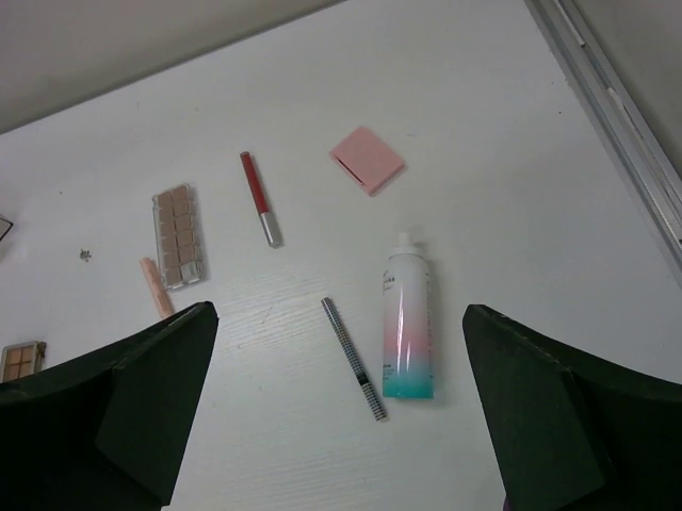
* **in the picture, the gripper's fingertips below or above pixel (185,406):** above
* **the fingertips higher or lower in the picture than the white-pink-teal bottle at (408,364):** higher
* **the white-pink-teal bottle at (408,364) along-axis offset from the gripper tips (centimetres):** 8.1
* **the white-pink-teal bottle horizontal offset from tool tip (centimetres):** 6.0 right
